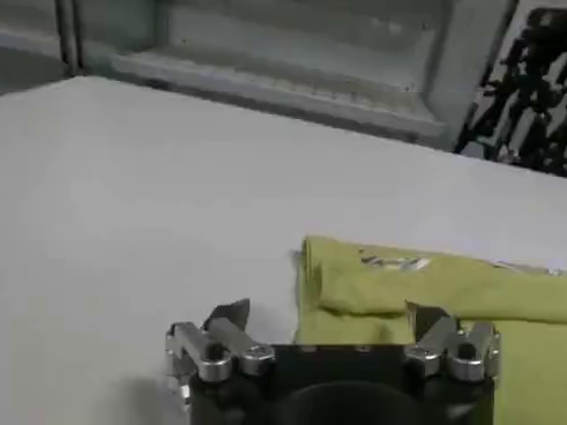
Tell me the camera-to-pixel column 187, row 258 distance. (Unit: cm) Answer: 26.4 centimetres
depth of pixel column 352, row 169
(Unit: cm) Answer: 45.5 centimetres
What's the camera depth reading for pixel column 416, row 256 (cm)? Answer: 30.2 centimetres
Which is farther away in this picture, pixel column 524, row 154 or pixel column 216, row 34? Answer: pixel column 216, row 34
